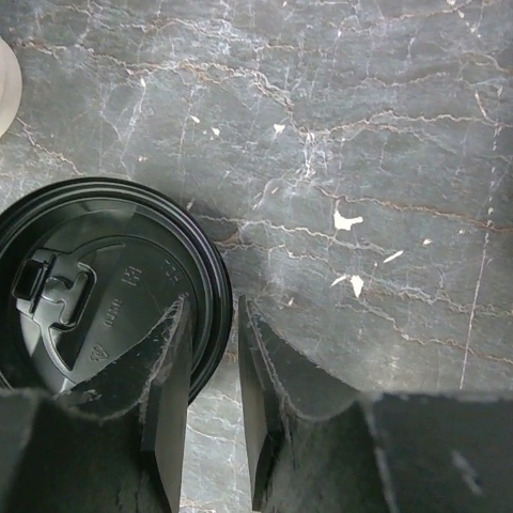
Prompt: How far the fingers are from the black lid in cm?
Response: 5.2cm

